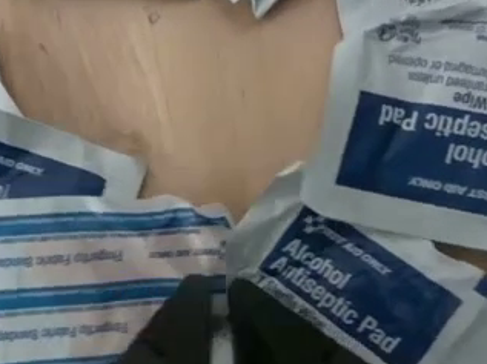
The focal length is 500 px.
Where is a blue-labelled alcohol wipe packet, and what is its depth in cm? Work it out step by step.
Location: (394, 298)
Opposite edges: (248, 215), (461, 337)
Size in the image = sqrt((461 - 248)**2 + (337 - 215)**2) = 245 px
Physical size ~ 4.9 cm
Distance = focal length * physical size / size in the image = 500 * 4.9 / 245 = 10.0 cm
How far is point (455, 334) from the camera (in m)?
0.098
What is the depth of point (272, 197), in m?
0.105
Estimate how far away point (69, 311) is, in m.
0.110
